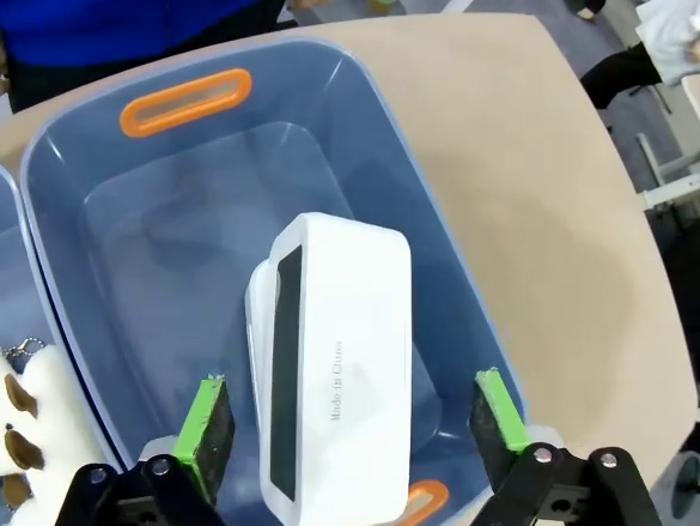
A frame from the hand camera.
### How far off is the white digital clock @ <330, 374> from whoever took this picture? Roughly is fine.
16 centimetres

### what depth is the surface at <145, 372> at
Roughly is fine.
24 centimetres

### By what amount is the surface at <53, 229> deeper than the surface at <632, 524>? Roughly is fine.
12 centimetres

### Find the distance between the surface at <554, 64> and the camera. Roughly is fine.
46 centimetres

### what is distance between the white digital clock @ <330, 374> and the surface at <554, 64>
Roughly is fine.
49 centimetres

### Estimate the distance between the camera and the surface at <221, 265>. Roughly is fine.
28 centimetres

### What's the depth of the surface at <273, 188> in this frame? Roughly is fine.
30 centimetres

### If I drew a straight line from the surface at <273, 188> to the surface at <632, 524>, how long would it be? Roughly is fine.
28 centimetres

